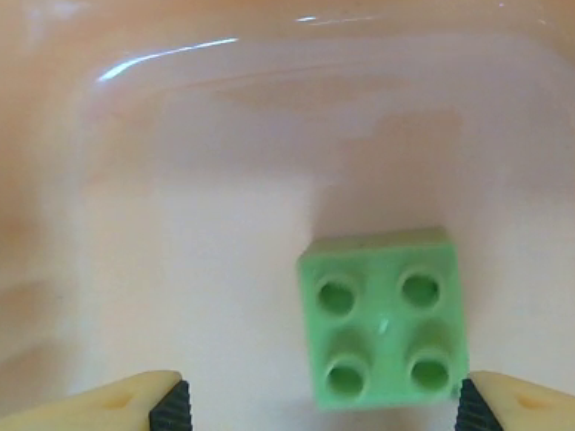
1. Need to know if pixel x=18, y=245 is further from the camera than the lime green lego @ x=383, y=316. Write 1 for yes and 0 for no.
1
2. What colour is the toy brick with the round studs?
Light green
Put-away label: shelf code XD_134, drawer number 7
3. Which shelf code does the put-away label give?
The label gives shelf code XD_134.
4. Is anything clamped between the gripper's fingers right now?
No, the fingers are wide apart
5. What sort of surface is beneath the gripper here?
A smooth, pale, shiny surface with raised sides
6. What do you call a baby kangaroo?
A joey
